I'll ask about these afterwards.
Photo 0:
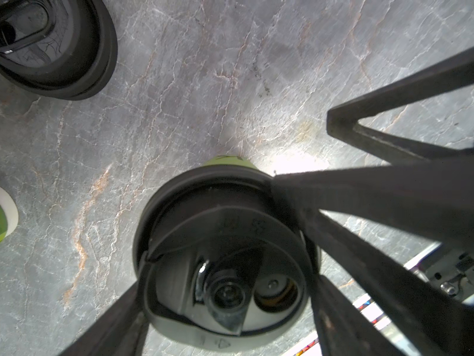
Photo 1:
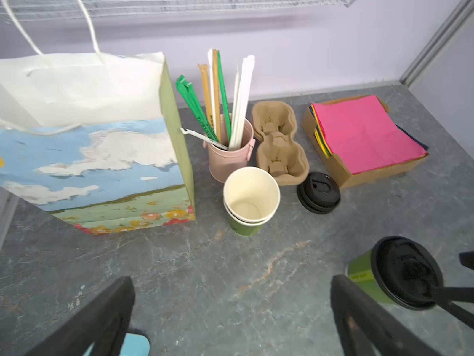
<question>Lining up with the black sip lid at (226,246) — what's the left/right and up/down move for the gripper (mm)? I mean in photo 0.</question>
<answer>Right by 0 millimetres, up by 30 millimetres.</answer>
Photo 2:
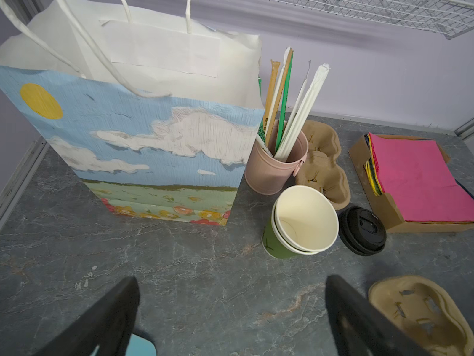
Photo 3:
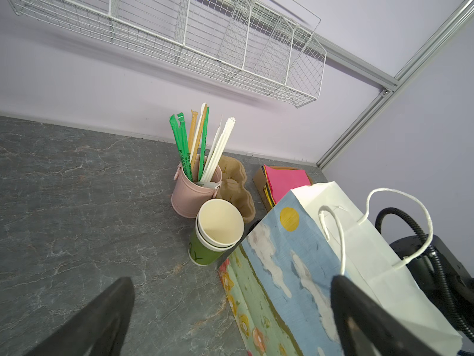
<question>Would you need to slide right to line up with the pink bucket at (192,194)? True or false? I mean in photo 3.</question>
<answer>False.</answer>
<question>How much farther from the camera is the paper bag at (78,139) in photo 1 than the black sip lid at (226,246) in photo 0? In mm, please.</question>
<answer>117 millimetres.</answer>
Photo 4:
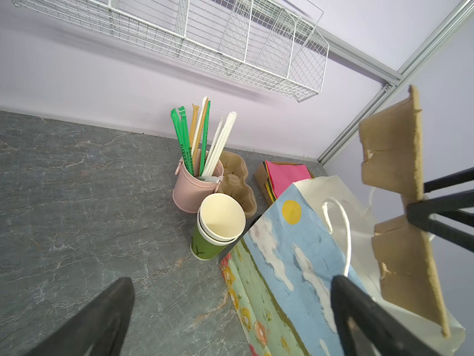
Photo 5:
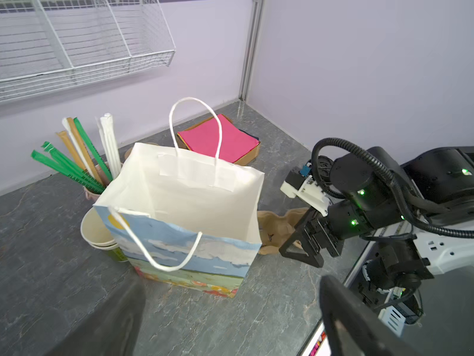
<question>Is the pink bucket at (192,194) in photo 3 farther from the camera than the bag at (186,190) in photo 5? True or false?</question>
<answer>True.</answer>
